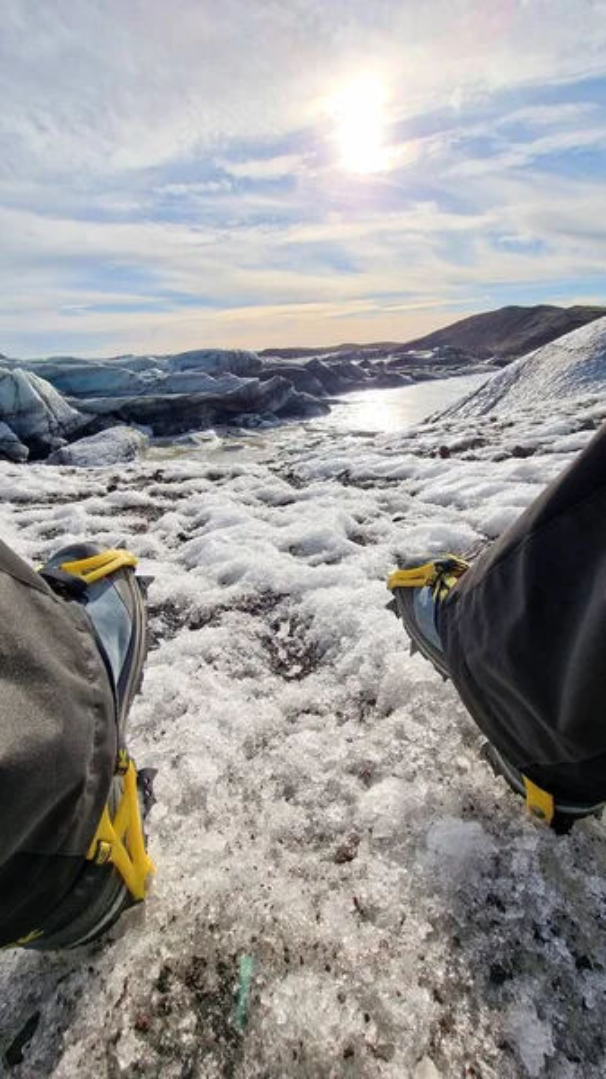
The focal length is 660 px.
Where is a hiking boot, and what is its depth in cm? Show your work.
Pixel: (128, 788)
Edge pixels: (99, 936), (110, 551)
Size in the image = sqrt((110 - 99)**2 + (936 - 551)**2) = 385 px
Real size ~ 27.3 cm
Depth = focal length * real size / size in the image = 660 * 27.3 / 385 = 46.8 cm
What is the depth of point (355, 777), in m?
0.497
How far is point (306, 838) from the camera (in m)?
0.475
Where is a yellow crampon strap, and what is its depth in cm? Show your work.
Pixel: (124, 840)
Edge pixels: (130, 761), (133, 898)
Size in the image = sqrt((133 - 130)**2 + (898 - 761)**2) = 137 px
Real size ~ 9.4 cm
Depth = focal length * real size / size in the image = 660 * 9.4 / 137 = 45.3 cm
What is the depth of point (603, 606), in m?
0.432
